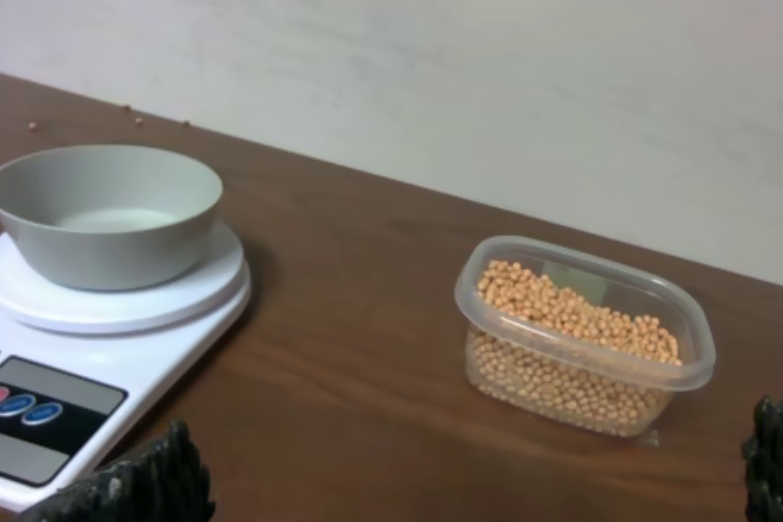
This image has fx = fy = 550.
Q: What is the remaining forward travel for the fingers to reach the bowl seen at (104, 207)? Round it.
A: Around 28 centimetres to go.
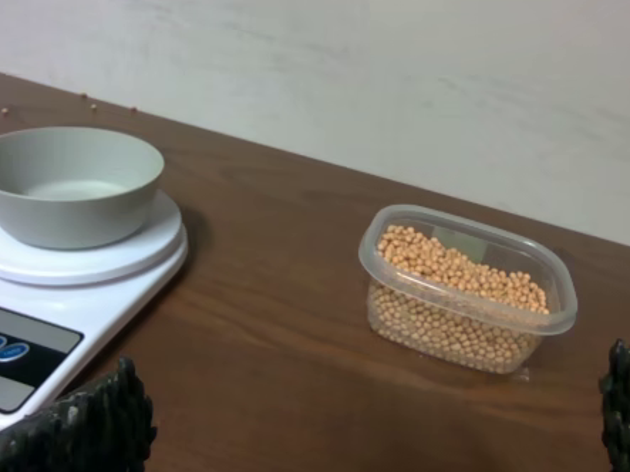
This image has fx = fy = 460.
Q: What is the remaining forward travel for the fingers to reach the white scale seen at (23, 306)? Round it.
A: Around 16 centimetres to go.
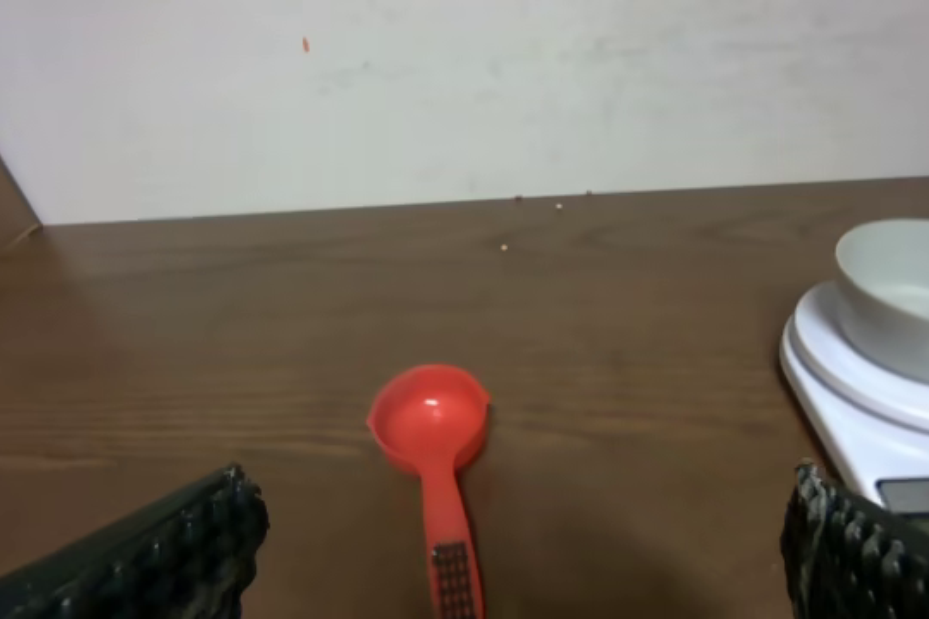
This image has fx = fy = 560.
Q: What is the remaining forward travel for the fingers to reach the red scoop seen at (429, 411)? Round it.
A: Around 20 centimetres to go.
